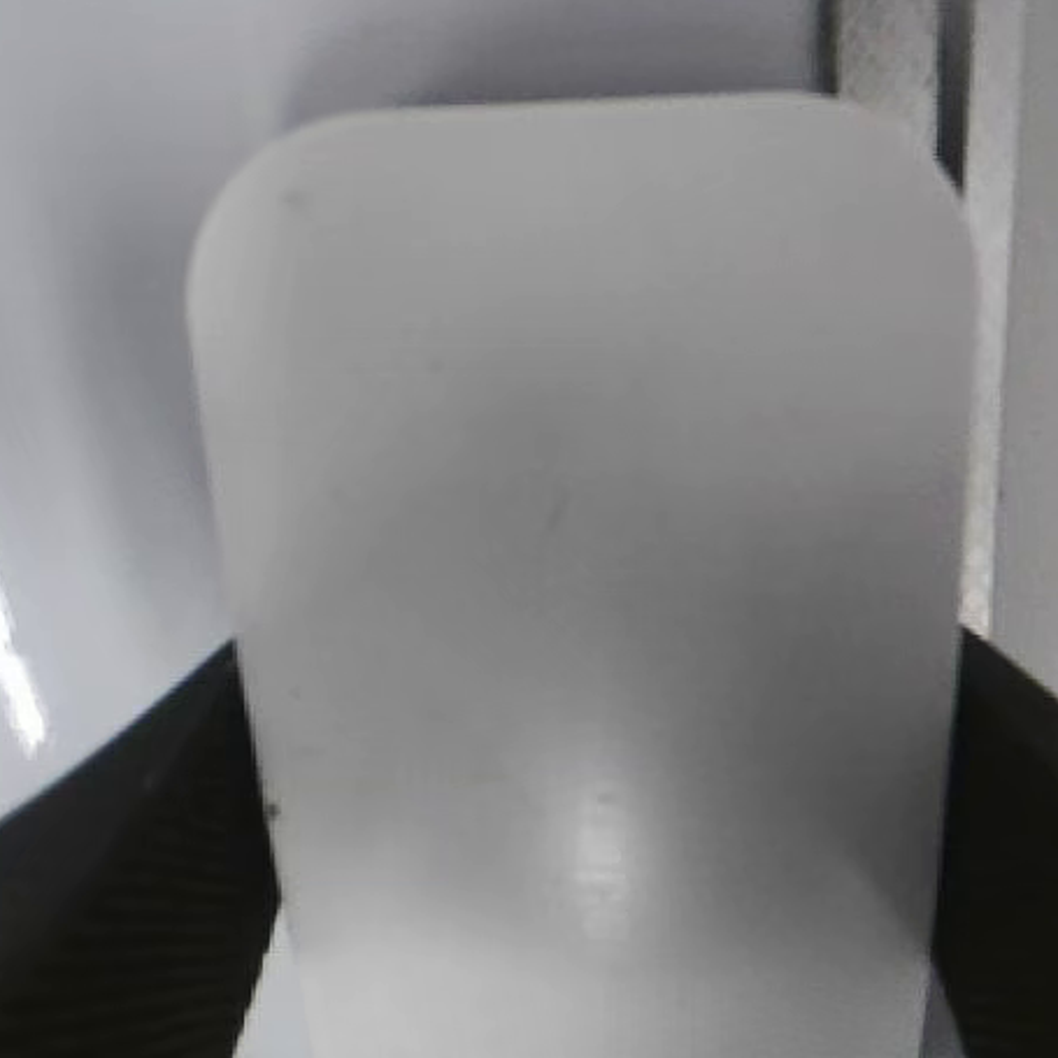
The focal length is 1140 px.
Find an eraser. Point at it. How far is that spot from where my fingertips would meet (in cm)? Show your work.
Where the fingertips would meet: at (592, 696), depth ≈ 12.1 cm
Eraser: at (577, 477), depth ≈ 9.1 cm
Forward = object depth - fingertip depth = 9.1 - 12.1 = -3.0 cm
Right of the fingertips ≈ -0.1 cm
Down from the fingertips ≈ -2.4 cm
Distance = sqrt(forward^2 + right^2 + down^2) = sqrt((-3.0)^2 + (-0.1)^2 + (-2.4)^2) = 3.8 cm
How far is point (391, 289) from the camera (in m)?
0.087
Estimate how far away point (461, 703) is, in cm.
9.7
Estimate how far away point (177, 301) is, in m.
0.128
